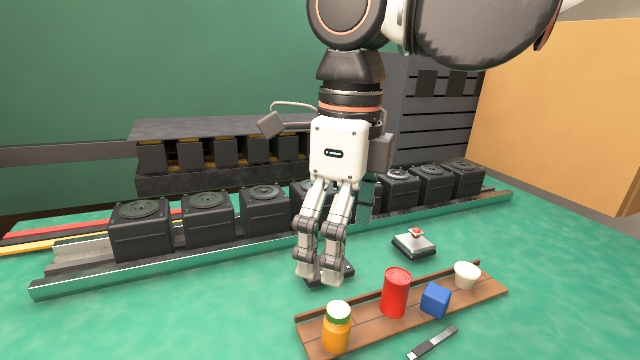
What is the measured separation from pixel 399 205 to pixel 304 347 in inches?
23.98

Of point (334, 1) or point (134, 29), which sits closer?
point (334, 1)

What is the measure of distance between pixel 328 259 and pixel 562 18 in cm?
316.0

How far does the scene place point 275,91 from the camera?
2.07 metres

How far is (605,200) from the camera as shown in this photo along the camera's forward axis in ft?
3.96

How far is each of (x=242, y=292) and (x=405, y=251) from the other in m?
0.46

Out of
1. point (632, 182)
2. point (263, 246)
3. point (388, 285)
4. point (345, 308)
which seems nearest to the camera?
point (345, 308)

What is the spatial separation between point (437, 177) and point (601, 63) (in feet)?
2.58

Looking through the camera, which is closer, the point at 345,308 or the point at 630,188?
the point at 345,308

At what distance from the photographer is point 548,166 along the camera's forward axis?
138.2 centimetres

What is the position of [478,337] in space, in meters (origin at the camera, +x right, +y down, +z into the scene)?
(0.336, 0.334, 0.650)

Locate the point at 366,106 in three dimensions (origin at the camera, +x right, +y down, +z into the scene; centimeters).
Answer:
(4.3, -6.7, 28.1)

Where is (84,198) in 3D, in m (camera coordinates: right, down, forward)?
(-1.422, 0.112, 1.850)

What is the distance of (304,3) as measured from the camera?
193.6cm

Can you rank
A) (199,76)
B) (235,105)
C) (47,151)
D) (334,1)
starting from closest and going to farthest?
(334,1)
(47,151)
(199,76)
(235,105)

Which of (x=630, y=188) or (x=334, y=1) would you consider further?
(x=630, y=188)

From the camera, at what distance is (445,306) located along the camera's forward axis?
65.4cm

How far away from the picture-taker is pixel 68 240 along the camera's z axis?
2.673ft

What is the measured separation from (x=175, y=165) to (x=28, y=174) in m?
1.15

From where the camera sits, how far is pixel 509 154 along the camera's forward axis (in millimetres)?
1542

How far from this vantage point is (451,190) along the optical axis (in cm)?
114.9

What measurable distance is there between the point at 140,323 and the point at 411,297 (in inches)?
23.63

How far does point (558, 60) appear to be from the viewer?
1.30 m
